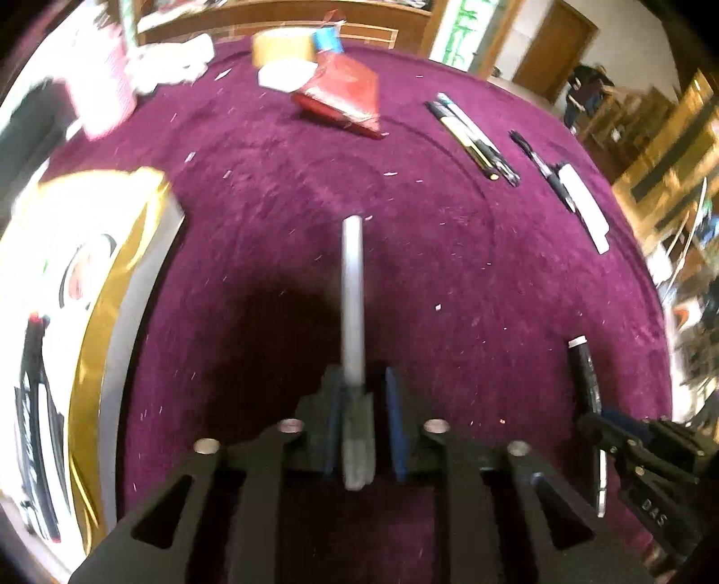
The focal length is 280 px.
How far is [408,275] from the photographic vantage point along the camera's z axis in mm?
152

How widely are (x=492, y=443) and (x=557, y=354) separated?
0.257 ft

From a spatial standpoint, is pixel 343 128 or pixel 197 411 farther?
pixel 343 128

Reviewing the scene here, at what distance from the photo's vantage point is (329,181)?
0.171 m

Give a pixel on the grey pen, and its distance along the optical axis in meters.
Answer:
(352,305), 0.131 meters

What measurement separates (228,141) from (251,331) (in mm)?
164

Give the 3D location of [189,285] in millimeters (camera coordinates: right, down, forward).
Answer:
(-92, -10, 128)

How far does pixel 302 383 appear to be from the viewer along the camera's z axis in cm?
12.0

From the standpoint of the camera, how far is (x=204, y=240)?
14.0 centimetres

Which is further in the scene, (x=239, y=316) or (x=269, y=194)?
(x=269, y=194)

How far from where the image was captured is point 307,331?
130 millimetres

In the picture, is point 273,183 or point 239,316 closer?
point 239,316

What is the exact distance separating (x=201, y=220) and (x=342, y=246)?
0.091 m

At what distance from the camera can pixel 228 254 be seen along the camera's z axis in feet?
0.457

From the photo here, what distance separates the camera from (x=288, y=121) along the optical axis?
0.198 metres

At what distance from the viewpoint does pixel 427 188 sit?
18.5 centimetres

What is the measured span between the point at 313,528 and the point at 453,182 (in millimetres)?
241

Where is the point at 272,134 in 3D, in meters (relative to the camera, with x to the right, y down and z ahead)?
(-0.072, -0.138, 0.187)
